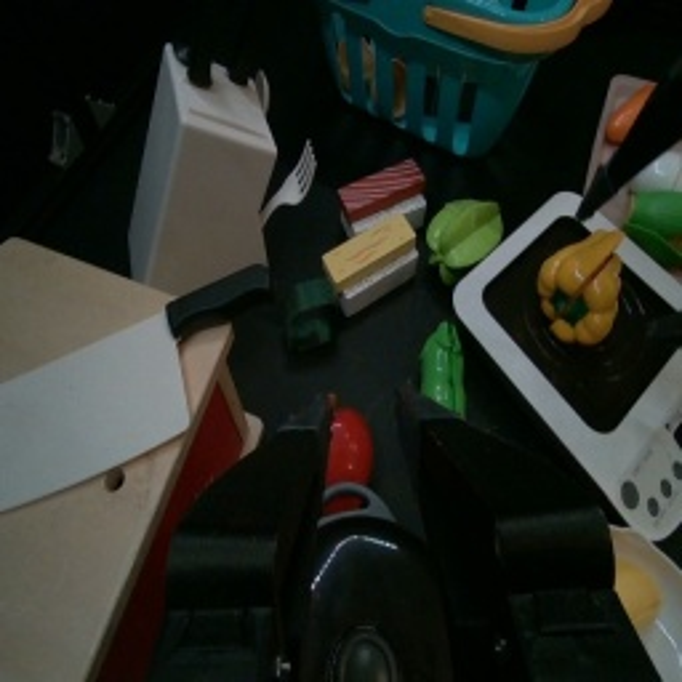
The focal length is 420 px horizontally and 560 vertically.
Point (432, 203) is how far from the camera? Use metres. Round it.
Roughly 0.41 m
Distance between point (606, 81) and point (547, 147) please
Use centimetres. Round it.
Roughly 13 cm
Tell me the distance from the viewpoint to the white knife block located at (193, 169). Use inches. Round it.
Roughly 11 in
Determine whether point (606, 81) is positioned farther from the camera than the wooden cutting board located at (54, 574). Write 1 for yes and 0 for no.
1
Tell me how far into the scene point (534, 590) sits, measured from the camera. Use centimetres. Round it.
Roughly 7 cm
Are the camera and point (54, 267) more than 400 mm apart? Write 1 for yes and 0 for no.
0
